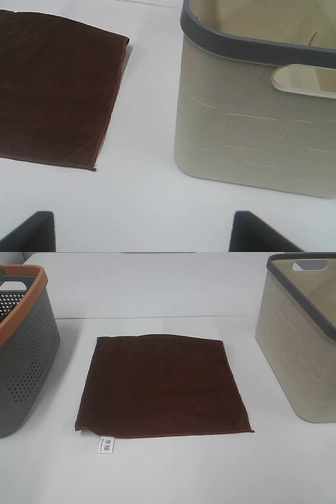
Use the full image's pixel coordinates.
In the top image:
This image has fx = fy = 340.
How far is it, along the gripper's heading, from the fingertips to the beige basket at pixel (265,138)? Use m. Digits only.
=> 0.214
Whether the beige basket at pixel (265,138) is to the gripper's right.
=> yes
